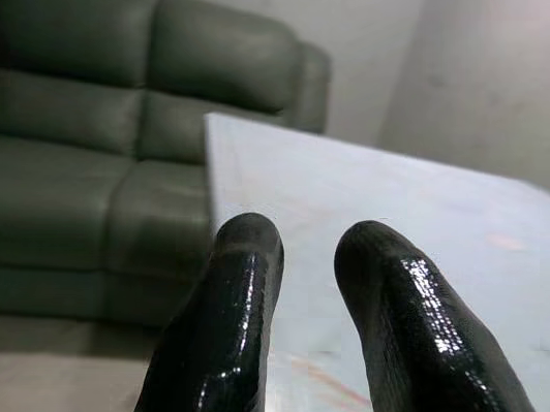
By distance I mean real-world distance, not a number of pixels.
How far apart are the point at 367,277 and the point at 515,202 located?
2.609 ft

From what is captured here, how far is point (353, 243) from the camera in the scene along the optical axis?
0.309ft

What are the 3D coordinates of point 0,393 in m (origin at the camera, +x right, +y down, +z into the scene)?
(-0.593, 0.407, 0.918)

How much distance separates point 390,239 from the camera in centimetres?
8.7

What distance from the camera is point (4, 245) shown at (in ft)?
3.01

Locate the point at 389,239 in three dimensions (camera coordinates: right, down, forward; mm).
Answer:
(24, 7, 87)

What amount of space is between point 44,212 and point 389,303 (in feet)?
3.26

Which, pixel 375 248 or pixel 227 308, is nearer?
pixel 227 308

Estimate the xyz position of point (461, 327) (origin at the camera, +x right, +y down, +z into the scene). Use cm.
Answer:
(2.8, 1.8, 6.3)

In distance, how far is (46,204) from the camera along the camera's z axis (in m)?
0.92

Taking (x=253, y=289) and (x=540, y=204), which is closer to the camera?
(x=253, y=289)

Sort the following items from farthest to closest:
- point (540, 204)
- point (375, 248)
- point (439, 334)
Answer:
point (540, 204)
point (375, 248)
point (439, 334)

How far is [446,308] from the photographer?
0.217 ft

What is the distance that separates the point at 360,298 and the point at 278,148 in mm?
636

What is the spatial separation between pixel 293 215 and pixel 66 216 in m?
0.67

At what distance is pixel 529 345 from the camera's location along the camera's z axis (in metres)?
0.33

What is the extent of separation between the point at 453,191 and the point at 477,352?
74.0cm

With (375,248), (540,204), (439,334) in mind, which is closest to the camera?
(439,334)

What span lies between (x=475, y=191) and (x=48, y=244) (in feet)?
2.92

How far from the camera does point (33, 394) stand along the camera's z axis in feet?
3.05

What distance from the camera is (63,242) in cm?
93.7

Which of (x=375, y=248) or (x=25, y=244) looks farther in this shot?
(x=25, y=244)

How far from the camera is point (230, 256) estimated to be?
0.256ft
